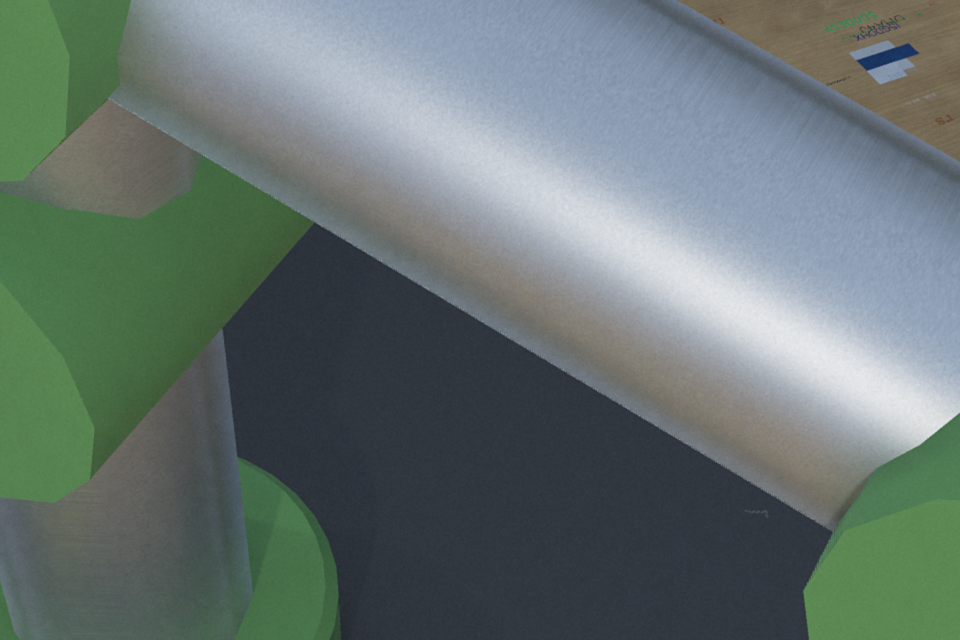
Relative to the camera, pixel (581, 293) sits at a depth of 13.9 inches.
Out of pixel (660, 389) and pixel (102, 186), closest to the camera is pixel (660, 389).
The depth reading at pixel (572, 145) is 13.7 inches.
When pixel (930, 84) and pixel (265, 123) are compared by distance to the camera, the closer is pixel (265, 123).
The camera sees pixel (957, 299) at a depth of 13.4 inches.
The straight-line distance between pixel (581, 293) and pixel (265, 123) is 2.7 inches.
